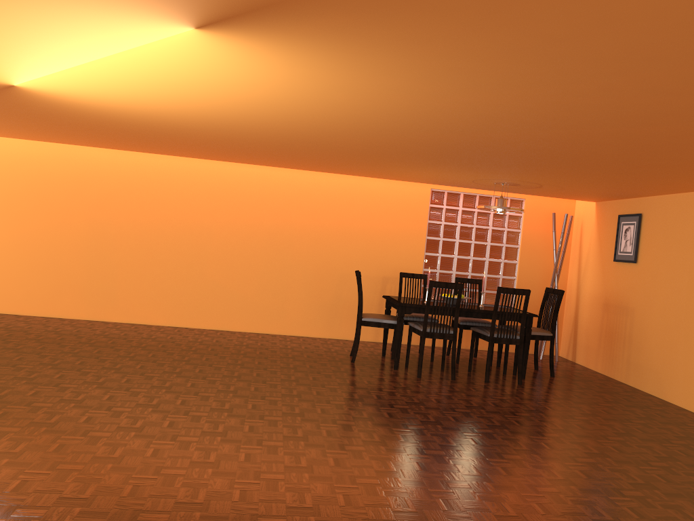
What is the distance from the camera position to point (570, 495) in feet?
8.91

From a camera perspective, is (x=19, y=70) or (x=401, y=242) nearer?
(x=19, y=70)

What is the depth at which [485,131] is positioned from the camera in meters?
3.28

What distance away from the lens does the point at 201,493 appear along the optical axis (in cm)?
238

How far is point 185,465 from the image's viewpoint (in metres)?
2.64

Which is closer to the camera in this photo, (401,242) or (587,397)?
(587,397)

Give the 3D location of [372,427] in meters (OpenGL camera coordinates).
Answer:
(0.15, -0.96, -3.45)

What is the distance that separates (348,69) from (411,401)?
2505 millimetres

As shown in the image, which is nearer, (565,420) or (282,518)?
(282,518)

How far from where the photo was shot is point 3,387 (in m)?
3.54

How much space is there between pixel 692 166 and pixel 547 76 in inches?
82.0

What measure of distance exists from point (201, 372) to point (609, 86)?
10.9 feet

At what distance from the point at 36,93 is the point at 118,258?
2965 millimetres

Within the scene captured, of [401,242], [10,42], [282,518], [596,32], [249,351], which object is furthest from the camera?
[401,242]

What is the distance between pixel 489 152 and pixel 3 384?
334cm

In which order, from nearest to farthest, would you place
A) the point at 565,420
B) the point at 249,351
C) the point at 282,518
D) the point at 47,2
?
the point at 47,2 → the point at 282,518 → the point at 565,420 → the point at 249,351

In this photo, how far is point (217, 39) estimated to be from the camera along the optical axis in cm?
213

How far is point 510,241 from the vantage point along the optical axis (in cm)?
668

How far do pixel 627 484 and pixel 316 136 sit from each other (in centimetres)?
267

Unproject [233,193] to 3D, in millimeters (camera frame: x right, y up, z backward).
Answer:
(-1187, 705, -6284)

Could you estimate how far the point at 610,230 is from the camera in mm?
5977

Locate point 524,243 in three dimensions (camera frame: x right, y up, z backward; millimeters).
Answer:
(1978, 192, -6684)

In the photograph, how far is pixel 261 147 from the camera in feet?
15.3
